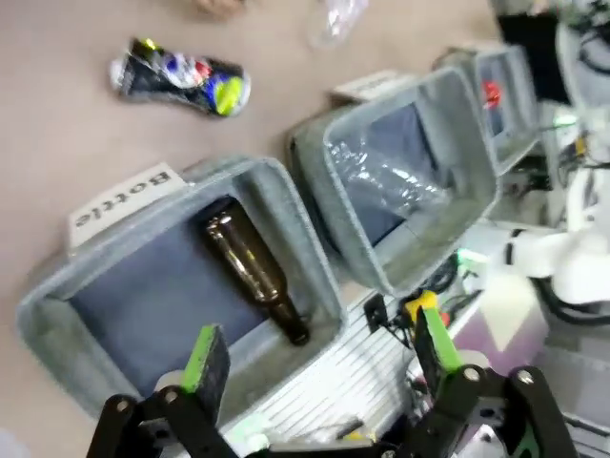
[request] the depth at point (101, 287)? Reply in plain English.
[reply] Approximately 29.8 cm.
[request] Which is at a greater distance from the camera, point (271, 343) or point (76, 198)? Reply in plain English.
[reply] Point (271, 343), by depth.
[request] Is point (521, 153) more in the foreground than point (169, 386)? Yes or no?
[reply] No
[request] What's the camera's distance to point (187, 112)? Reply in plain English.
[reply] Estimated at 33.0 cm.
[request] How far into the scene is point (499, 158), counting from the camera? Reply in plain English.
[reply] Approximately 62.8 cm.
